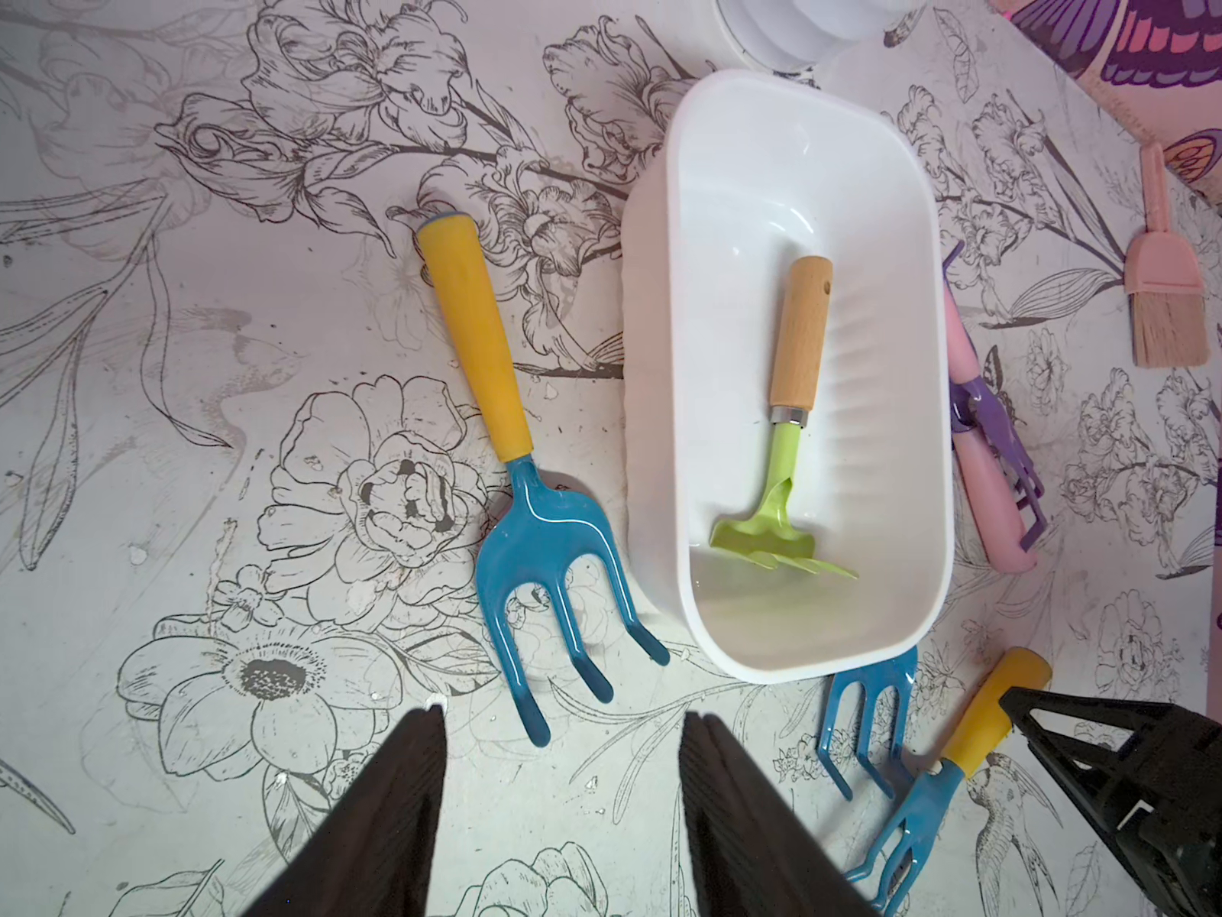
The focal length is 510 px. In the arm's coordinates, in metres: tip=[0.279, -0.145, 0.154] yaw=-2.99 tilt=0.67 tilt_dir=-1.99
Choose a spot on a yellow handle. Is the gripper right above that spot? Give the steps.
Yellow handle: pixel (450, 246)
Spot straight below the gripper: (437, 596)
Error right in the picture ≈ -0.002 m
Error up in the picture ≈ 0.140 m
Picture right, in the arm's axes = (cos(yaw), sin(yaw)) = (cos(-2.99), sin(-2.99)) = (-0.989, -0.151)
Picture up, in the arm's axes = (-sin(yaw), cos(yaw)) = (0.151, -0.989)
Move = error right * picture right + error up * picture up = -0.002 * (-0.989, -0.151) + 0.140 * (0.151, -0.989) = (0.023, -0.138) m
New position = tip + move = (0.279, -0.145) + (0.023, -0.138) = (0.302, -0.283) m
Length of the move = sqrt(0.023^2 + (-0.138)^2) = 0.140 m
Lined up (within 0.02 m)? 0.140 >= 0.02, so no
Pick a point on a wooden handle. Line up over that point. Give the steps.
Wooden handle: pixel (812, 275)
Spot straight below the gripper: (437, 596)
Error right in the picture ≈ 0.194 m
Error up in the picture ≈ 0.155 m
Picture right, in the arm's axes = (cos(yaw), sin(yaw)) = (cos(-2.99), sin(-2.99)) = (-0.989, -0.151)
Picture up, in the arm's axes = (-sin(yaw), cos(yaw)) = (0.151, -0.989)
Move = error right * picture right + error up * picture up = 0.194 * (-0.989, -0.151) + 0.155 * (0.151, -0.989) = (-0.168, -0.183) m
New position = tip + move = (0.279, -0.145) + (-0.168, -0.183) = (0.111, -0.328) m
Length of the move = sqrt((-0.168)^2 + (-0.183)^2) = 0.248 m
Lined up before moving (within 0.02 m)? 0.248 >= 0.02, so no
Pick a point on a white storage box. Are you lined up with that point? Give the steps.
White storage box: pixel (781, 176)
Spot straight below the gripper: (437, 596)
Error right in the picture ≈ 0.171 m
Error up in the picture ≈ 0.201 m
Picture right, in the arm's axes = (cos(yaw), sin(yaw)) = (cos(-2.99), sin(-2.99)) = (-0.989, -0.151)
Picture up, in the arm's axes = (-sin(yaw), cos(yaw)) = (0.151, -0.989)
Move = error right * picture right + error up * picture up = 0.171 * (-0.989, -0.151) + 0.201 * (0.151, -0.989) = (-0.139, -0.225) m
New position = tip + move = (0.279, -0.145) + (-0.139, -0.225) = (0.140, -0.370) m
Length of the move = sqrt((-0.139)^2 + (-0.225)^2) = 0.264 m
Lined up (within 0.02 m)? 0.264 >= 0.02, so no
